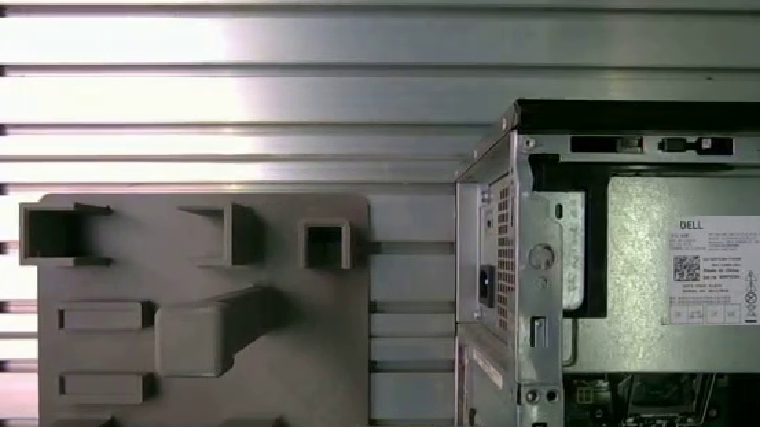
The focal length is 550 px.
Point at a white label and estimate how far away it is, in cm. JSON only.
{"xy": [741, 269], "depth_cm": 20.8}
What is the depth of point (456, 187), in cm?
35.7
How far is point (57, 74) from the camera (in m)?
0.363
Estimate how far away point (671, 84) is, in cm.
36.6
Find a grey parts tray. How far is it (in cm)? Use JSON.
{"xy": [204, 316], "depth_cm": 21.8}
